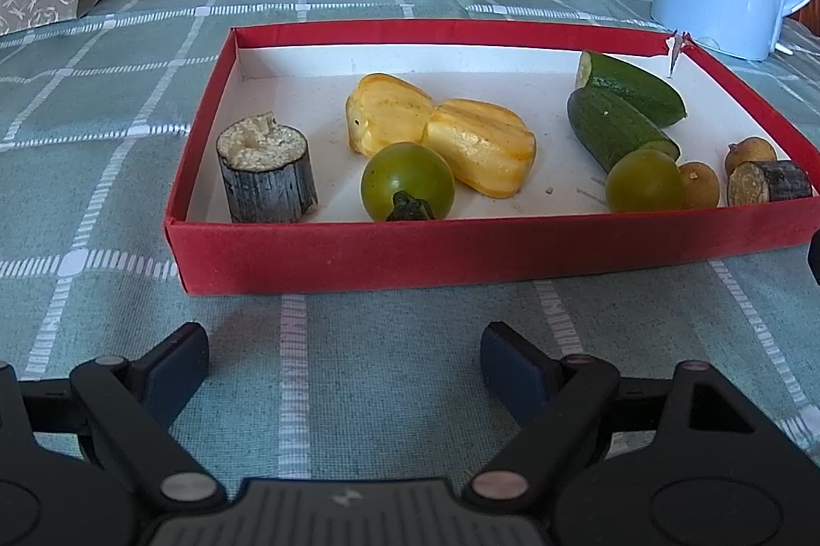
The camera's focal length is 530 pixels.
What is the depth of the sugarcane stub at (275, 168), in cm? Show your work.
Actual size ≈ 3.3 cm
Endpoints: (222, 178), (310, 162)
Size in pixels = √((310 - 222)² + (178 - 162)²) = 89 px
Depth = focal length × actual size / size in pixels = 530 × 3.3 / 89 = 19.7 cm
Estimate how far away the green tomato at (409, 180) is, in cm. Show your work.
Actual size ≈ 3.4 cm
Endpoints: (361, 182), (453, 180)
Size in pixels = √((453 - 361)² + (182 - 180)²) = 92 px
Depth = focal length × actual size / size in pixels = 530 × 3.4 / 92 = 19.6 cm
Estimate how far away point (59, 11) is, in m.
0.426
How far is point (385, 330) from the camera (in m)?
0.169
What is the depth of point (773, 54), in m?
0.438
